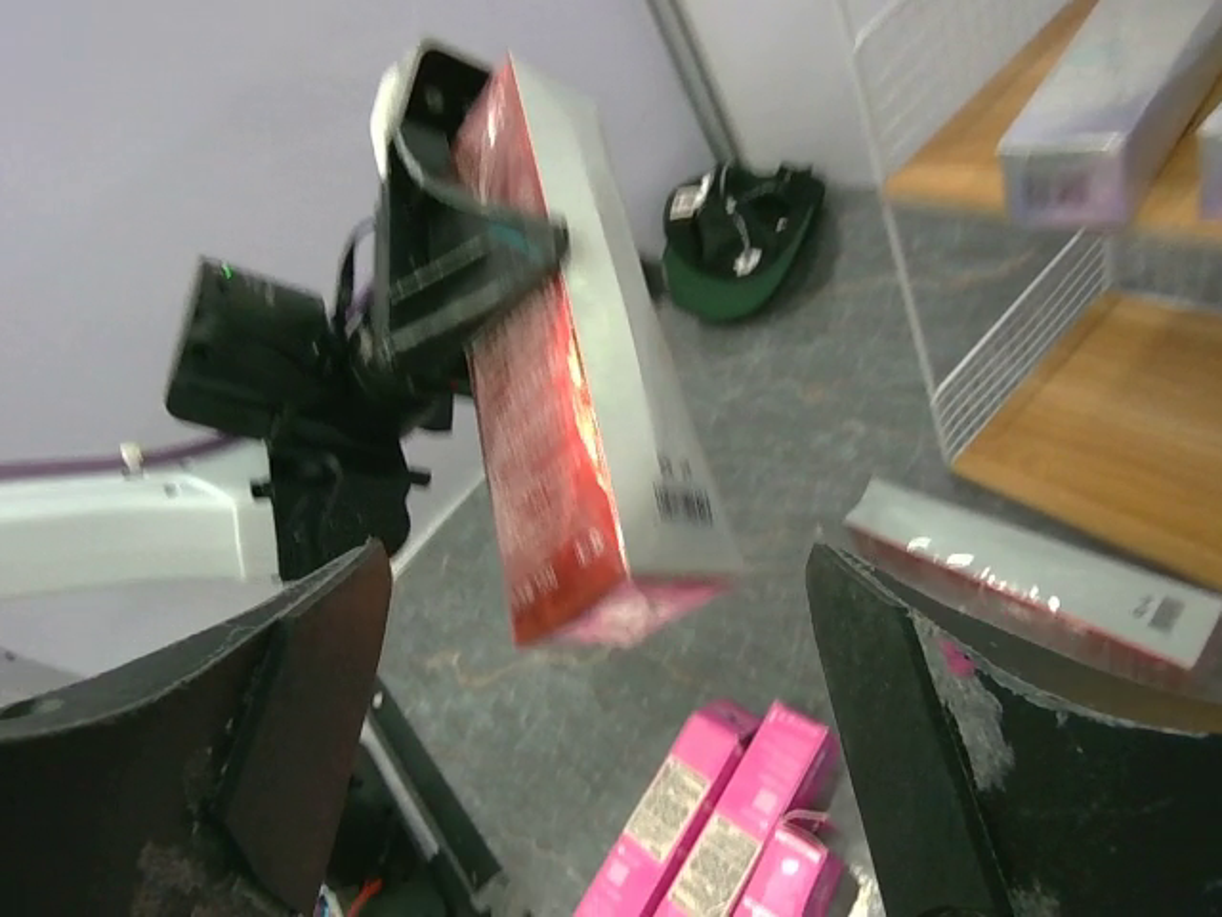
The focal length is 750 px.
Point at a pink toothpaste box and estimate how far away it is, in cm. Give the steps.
Location: (638, 870)
Edge pixels: (640, 800), (697, 834)
Size in the image = sqrt((697 - 640)**2 + (834 - 800)**2) = 66 px
Real size ~ 4.0 cm
Distance from the camera = focal length * real size / size in the image = 750 * 4.0 / 66 = 45.5 cm
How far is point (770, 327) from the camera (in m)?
0.727
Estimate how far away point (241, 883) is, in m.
0.089
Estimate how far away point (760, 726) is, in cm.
47.9
